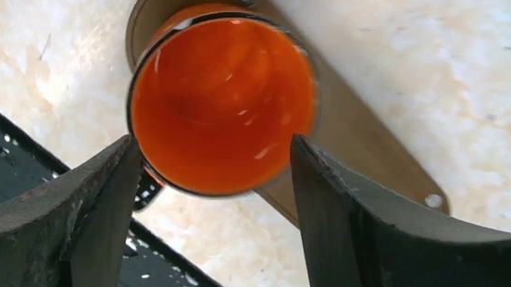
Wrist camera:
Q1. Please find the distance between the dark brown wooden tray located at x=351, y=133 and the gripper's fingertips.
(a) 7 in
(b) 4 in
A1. a

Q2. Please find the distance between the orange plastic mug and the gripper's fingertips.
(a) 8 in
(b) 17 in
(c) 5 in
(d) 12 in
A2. c

